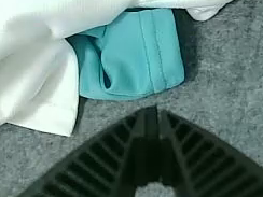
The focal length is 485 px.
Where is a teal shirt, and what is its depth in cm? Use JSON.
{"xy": [130, 53], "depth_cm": 25.3}
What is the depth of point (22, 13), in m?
0.229
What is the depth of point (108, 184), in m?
0.100
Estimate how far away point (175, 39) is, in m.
0.248
